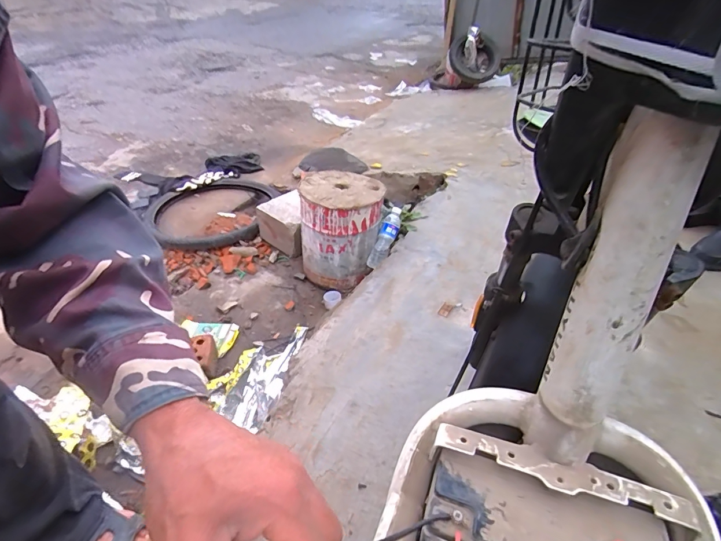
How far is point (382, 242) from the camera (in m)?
1.32
